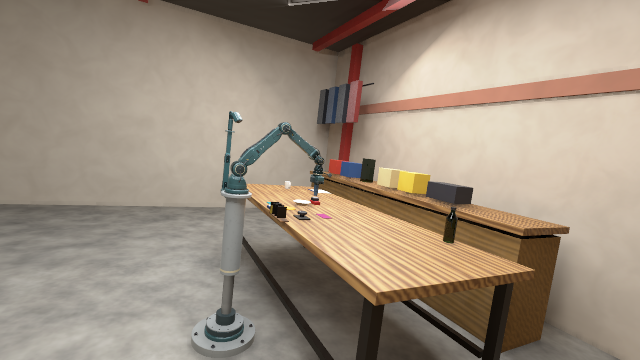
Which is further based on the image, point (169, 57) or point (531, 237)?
point (169, 57)

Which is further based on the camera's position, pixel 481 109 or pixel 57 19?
pixel 57 19

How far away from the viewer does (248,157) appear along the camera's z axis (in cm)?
176.5

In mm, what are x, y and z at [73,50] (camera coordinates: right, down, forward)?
(-3425, -1799, 4199)

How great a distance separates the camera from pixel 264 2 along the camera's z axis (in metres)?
4.248

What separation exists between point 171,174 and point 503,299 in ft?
15.942

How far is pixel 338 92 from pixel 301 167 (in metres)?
1.647

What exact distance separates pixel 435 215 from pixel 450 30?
239.4cm

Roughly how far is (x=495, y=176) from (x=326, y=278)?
1961 mm

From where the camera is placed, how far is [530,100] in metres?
2.769

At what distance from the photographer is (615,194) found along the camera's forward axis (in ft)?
7.260

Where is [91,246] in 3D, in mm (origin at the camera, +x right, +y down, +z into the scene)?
(-2294, 668, 3034)

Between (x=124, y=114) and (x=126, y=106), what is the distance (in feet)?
0.408

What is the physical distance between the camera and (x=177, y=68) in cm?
479.5

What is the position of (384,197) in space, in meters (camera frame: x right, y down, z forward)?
(0.689, 0.187, 3.228)

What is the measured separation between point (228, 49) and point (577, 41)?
4616 millimetres

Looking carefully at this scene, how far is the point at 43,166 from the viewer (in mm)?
4230

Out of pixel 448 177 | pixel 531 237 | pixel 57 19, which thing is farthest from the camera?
pixel 57 19

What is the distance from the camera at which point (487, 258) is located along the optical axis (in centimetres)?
162.9

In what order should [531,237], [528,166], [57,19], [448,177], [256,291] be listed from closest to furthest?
[531,237] < [256,291] < [528,166] < [448,177] < [57,19]

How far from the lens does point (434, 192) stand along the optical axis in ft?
9.092

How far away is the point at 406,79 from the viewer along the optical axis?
4.237 m

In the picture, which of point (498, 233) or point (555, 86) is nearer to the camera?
point (498, 233)
